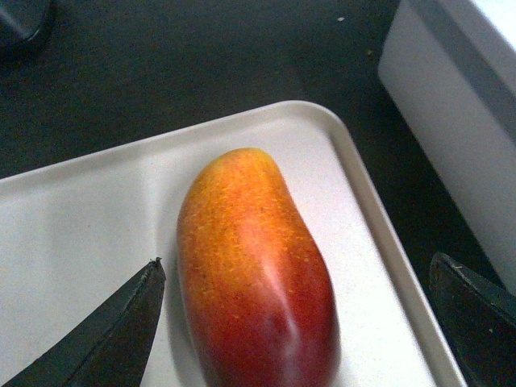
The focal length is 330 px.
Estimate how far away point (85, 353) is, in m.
0.065
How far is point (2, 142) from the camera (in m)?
0.222
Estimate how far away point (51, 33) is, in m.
0.262
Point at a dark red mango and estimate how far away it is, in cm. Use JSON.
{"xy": [255, 273], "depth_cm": 11.3}
